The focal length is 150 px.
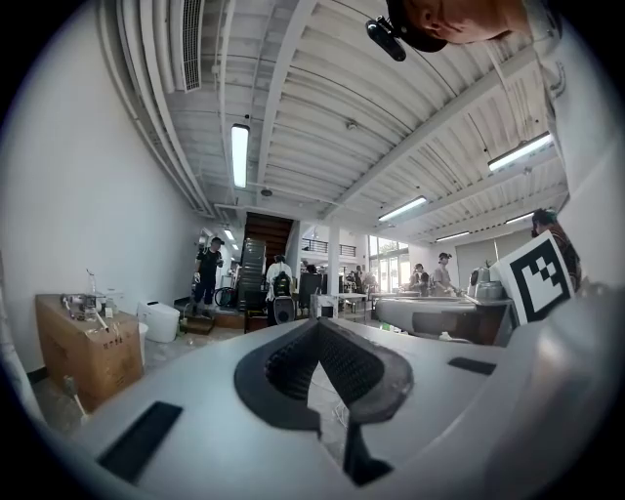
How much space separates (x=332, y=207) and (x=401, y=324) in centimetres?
325.1

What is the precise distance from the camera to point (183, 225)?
2.451 metres

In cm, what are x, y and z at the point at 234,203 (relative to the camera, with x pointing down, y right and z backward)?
(-95.9, -179.1, -294.6)

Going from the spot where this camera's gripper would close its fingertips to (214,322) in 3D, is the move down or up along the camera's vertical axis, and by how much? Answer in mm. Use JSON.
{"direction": "down", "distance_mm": 1418}

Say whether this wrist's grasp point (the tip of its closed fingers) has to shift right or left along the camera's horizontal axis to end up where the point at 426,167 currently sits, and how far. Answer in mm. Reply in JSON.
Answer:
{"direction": "right", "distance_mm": 1752}

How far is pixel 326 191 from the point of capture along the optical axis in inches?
111.62

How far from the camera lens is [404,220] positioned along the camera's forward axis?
11.195 ft

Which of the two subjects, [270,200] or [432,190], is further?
[270,200]

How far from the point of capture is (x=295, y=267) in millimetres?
3553

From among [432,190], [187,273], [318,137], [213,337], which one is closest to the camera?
[318,137]

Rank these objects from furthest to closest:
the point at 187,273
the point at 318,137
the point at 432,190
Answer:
the point at 187,273
the point at 432,190
the point at 318,137

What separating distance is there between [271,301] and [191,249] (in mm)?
2653

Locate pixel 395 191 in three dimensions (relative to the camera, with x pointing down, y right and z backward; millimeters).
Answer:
(-1092, 1583, -2609)

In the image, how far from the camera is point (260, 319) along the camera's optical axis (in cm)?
241.9

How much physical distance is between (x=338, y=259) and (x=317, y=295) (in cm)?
112.8

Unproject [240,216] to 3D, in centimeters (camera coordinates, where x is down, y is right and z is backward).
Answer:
(-78.0, -191.1, -346.4)

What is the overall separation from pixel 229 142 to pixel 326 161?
1.427 meters

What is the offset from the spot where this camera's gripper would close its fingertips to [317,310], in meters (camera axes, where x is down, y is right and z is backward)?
(1.191, 0.030, -2.648)

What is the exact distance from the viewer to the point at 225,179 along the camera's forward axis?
239.8 cm

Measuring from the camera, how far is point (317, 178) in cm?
243.5

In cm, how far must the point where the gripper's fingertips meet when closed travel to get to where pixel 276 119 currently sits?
203.7

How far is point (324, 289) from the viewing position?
3.641 meters

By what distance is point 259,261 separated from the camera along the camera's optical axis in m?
3.187

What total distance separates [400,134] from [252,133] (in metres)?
1.876

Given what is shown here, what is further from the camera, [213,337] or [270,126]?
[213,337]

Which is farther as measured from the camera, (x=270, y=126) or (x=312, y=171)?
(x=312, y=171)

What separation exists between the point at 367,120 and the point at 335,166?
87.7cm
